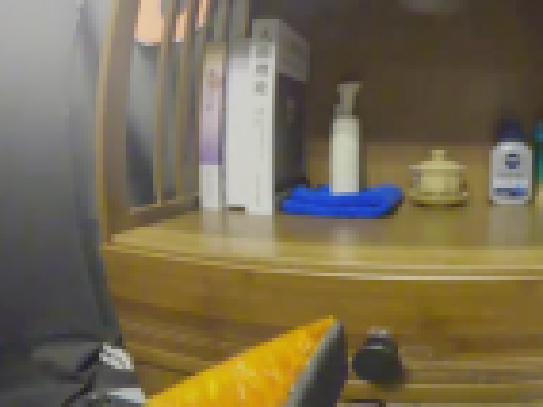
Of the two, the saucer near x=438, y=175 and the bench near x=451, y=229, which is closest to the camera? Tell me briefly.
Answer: Going with the bench.
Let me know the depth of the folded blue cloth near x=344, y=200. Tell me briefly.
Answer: 55.1 cm from the camera.
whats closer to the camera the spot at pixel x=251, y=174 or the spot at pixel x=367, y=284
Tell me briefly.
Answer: Going with the spot at pixel x=367, y=284.
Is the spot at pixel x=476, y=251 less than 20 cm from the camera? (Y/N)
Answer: N
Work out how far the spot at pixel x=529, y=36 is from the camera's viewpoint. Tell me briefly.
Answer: 55.4 cm or so.
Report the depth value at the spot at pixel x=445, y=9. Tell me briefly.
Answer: Close to 59.3 cm.
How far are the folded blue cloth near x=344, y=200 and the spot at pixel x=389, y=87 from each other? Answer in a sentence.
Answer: It comes to 23.7 cm.
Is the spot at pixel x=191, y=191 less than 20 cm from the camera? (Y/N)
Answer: N
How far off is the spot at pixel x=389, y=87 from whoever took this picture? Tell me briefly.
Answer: Approximately 64.9 cm.
